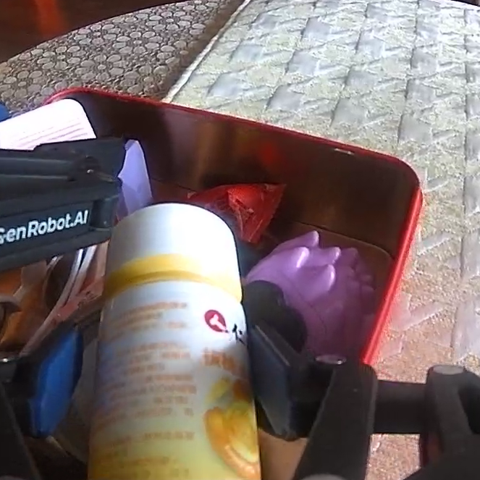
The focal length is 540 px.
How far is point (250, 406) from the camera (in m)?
0.11
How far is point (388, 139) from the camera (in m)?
0.30
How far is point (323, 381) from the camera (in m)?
0.10
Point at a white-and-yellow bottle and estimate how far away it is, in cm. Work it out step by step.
Position in the image: (172, 337)
Endpoints: (98, 344), (245, 344)
Size in the image = 245 - 98 = 147 px
Physical size ≈ 3.4 cm
Depth = focal length * physical size / size in the image = 540 * 3.4 / 147 = 12.5 cm
